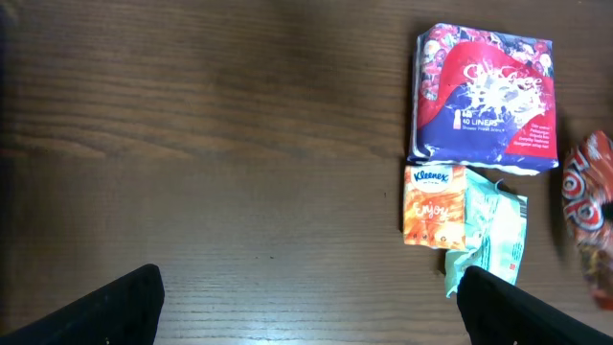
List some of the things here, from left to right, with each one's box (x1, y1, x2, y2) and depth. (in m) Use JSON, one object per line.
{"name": "orange tissue packet", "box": [403, 166, 467, 250], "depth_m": 0.288}
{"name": "purple pantyliner package", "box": [408, 24, 558, 174], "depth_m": 0.270}
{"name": "light blue plastic packet", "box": [444, 171, 527, 298], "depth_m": 0.287}

